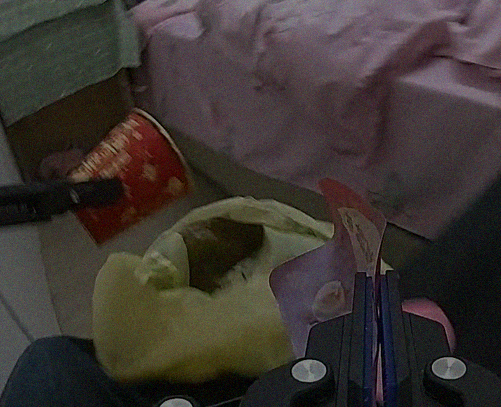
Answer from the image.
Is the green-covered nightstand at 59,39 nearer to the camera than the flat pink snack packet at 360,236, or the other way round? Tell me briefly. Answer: That would be the flat pink snack packet.
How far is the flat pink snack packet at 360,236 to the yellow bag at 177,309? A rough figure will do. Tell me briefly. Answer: Approximately 21 cm.
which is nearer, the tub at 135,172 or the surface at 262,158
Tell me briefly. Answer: The tub at 135,172 is the nearer one.
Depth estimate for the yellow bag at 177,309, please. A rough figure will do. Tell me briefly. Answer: The yellow bag at 177,309 sits about 31 cm away.
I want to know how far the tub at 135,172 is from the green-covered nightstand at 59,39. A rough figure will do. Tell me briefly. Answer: I get 145 cm.
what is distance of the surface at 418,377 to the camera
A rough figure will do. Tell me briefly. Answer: Roughly 8 cm from the viewpoint.
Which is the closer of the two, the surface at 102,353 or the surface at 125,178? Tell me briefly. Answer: The surface at 125,178 is closest.
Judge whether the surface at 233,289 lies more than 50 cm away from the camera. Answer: no
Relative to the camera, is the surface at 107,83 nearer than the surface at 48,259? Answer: no
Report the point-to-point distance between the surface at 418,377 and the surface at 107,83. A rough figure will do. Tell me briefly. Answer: Around 196 cm.
